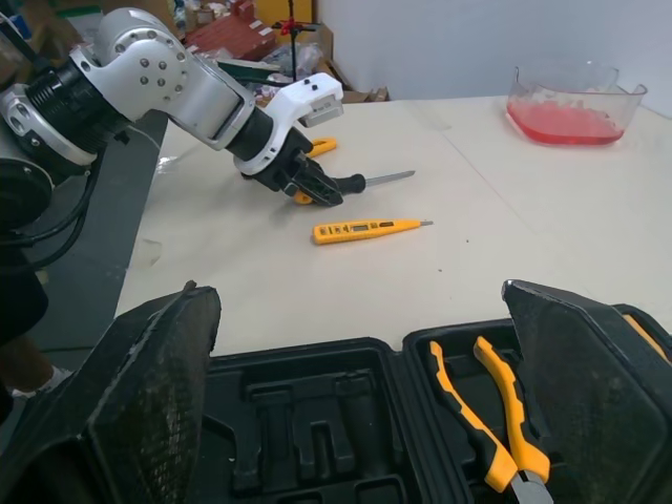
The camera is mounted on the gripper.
the spot at [87, 364] z-depth	60 mm
Euclidean distance the spot at [358, 257] to the spot at [250, 118]	158 mm
the spot at [358, 257] distance to camera	387 mm
range to the spot at [341, 298]	347 mm
the spot at [586, 402] z distance from camera	69 mm
the spot at [250, 118] observed depth	358 mm
camera-to-spot at [176, 428] distance	69 mm
the spot at [181, 427] z-depth	70 mm
